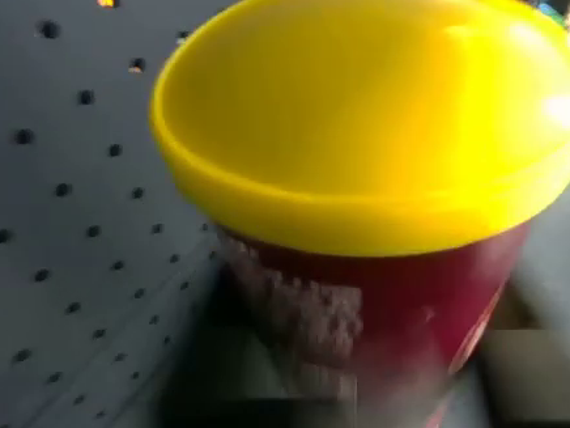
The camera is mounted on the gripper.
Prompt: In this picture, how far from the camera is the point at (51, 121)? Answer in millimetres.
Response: Roughly 151 mm from the viewpoint.

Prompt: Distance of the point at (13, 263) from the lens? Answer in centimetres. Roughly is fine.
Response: 16 cm or so.

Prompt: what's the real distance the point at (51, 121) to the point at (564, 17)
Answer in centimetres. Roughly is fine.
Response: Straight line: 34 cm.

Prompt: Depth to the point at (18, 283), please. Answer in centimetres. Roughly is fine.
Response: Approximately 17 cm.

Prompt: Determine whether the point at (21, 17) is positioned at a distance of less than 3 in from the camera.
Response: no

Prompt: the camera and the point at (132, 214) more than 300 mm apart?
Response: no

